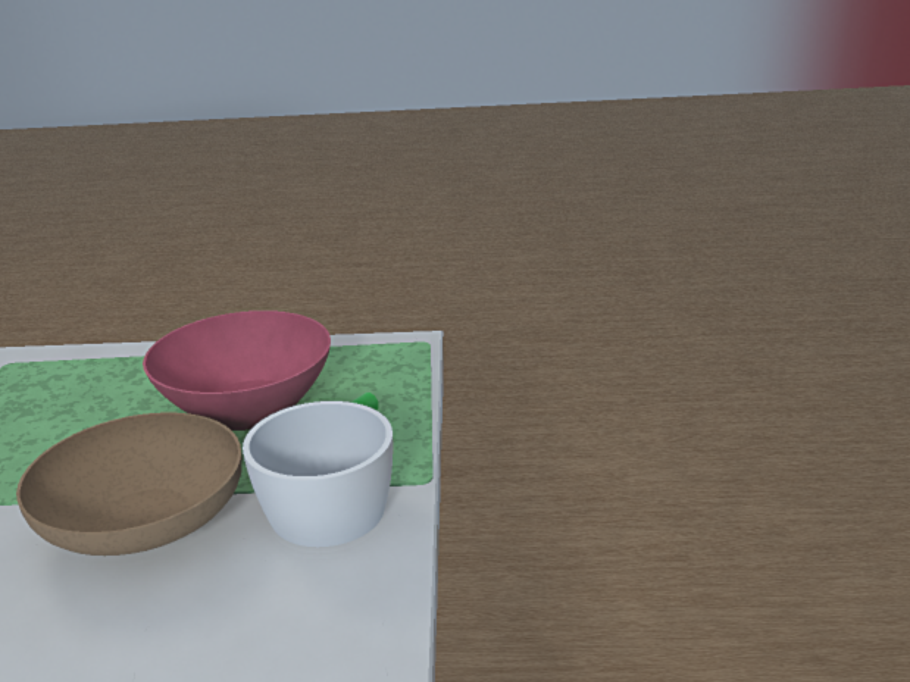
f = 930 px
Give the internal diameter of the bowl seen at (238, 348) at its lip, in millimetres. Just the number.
156
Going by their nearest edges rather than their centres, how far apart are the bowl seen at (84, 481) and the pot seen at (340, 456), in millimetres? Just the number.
8
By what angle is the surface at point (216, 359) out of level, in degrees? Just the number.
51
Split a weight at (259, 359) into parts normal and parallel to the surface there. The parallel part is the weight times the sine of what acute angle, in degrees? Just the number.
49
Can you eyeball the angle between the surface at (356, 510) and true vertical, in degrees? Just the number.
11
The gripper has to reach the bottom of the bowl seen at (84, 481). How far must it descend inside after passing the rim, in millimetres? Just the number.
43
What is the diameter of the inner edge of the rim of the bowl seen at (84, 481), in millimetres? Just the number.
153
